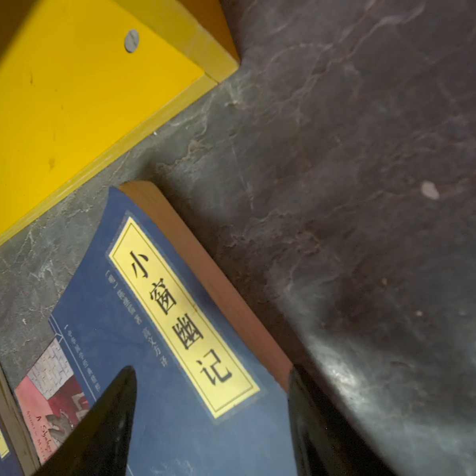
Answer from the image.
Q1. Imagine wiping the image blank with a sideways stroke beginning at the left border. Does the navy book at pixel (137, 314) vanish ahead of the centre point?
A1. yes

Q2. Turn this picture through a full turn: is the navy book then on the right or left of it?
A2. left

